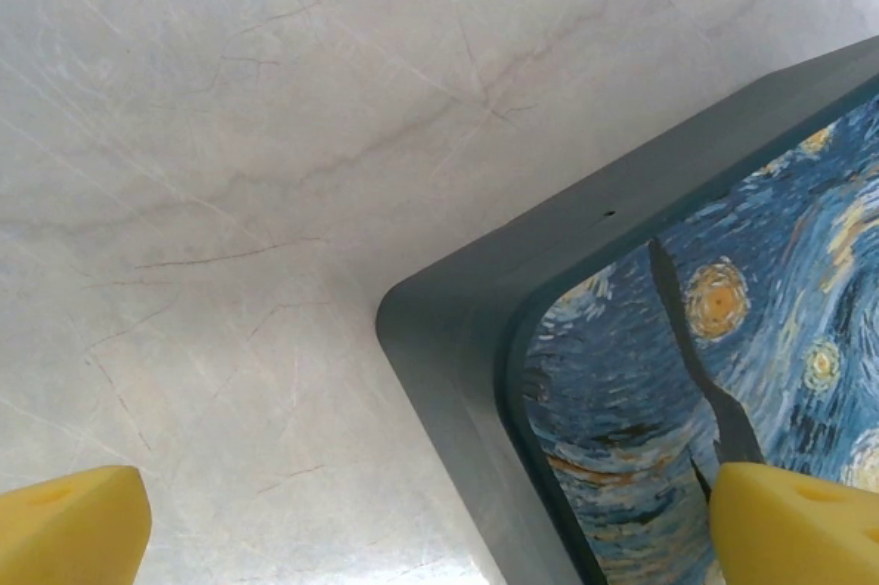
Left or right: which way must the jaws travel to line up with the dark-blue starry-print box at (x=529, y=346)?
right

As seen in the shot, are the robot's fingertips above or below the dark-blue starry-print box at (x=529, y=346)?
below

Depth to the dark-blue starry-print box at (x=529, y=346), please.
79 millimeters

